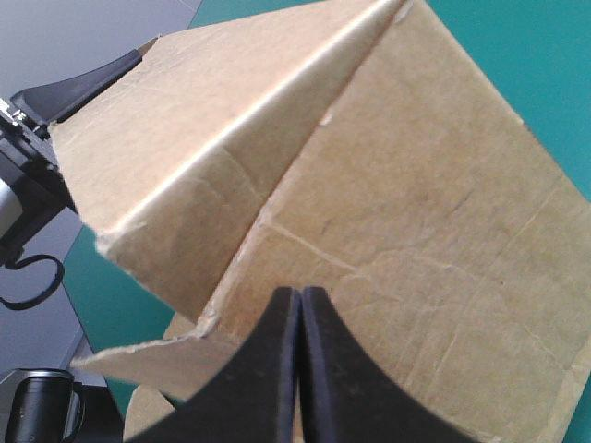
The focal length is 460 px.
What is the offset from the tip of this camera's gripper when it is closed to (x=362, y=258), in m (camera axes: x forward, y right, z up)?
(0.018, 0.020, 0.014)

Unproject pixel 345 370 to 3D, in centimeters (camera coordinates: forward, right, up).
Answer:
(8.0, 0.9, -3.0)

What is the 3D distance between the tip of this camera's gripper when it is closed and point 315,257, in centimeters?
1.9

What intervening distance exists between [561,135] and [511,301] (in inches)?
6.79

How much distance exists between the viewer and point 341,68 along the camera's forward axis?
4.99 inches

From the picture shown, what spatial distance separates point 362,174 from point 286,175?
2.5cm

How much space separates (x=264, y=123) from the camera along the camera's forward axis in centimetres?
11.9

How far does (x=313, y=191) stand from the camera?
129mm

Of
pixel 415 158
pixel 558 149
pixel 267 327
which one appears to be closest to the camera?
pixel 267 327

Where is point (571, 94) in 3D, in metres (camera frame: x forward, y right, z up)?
(0.309, 0.185, 0.071)

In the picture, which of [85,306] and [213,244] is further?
[85,306]

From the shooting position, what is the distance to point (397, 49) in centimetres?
13.4

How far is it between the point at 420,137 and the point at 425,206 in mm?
23

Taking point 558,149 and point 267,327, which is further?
point 558,149

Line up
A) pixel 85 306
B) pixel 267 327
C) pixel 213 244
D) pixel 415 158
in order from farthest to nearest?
pixel 85 306 > pixel 415 158 > pixel 213 244 > pixel 267 327

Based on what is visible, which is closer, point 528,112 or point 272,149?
point 272,149

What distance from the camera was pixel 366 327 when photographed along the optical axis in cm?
14.6

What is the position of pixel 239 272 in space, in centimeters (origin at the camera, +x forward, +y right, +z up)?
(12.2, -1.5, -1.9)

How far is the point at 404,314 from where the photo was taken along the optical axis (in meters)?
0.154

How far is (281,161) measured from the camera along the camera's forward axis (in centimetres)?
12.3

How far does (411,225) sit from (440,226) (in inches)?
0.53

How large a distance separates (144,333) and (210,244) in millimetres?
495

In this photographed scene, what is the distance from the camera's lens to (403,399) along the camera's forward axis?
7.2 centimetres

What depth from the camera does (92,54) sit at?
1.248 m

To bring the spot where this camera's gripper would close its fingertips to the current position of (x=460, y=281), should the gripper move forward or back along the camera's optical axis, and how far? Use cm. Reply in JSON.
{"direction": "forward", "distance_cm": 4.3}

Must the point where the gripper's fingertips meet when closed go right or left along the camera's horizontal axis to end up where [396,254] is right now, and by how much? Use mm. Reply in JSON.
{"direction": "right", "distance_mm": 32}
